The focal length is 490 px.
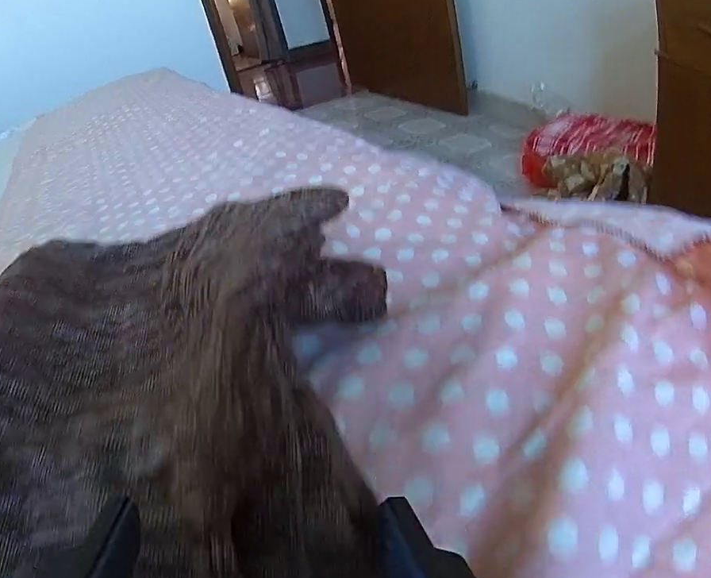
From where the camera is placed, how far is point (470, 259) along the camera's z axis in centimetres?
26.6

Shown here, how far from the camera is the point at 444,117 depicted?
2242 millimetres

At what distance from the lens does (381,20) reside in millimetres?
2300

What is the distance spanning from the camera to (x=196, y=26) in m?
2.070

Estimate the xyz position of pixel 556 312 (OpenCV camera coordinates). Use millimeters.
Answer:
(88, 7, 201)

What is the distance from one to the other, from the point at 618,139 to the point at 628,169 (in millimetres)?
201

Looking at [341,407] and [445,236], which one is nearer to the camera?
[341,407]

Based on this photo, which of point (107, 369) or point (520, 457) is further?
point (107, 369)

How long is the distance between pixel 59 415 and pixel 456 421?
14.9cm

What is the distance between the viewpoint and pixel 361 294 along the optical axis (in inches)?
7.96

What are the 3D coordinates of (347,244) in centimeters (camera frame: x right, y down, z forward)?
(-0.4, -2.5, 27.8)

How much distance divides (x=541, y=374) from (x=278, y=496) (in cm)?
11.3

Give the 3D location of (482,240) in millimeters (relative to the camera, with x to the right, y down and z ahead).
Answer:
(74, -30, 280)

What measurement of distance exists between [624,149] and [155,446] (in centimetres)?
144.6

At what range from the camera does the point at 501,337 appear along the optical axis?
193 millimetres

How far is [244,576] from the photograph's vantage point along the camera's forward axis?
10.0cm

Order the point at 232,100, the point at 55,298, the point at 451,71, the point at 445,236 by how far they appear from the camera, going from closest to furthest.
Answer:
the point at 55,298, the point at 445,236, the point at 232,100, the point at 451,71

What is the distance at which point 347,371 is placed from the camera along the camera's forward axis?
0.189 meters

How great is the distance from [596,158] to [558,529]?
1.359m

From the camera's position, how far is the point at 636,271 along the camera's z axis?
0.209 meters

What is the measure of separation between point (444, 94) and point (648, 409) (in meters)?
2.319

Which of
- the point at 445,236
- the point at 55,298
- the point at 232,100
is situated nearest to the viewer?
the point at 55,298

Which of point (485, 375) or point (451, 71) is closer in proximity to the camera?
point (485, 375)
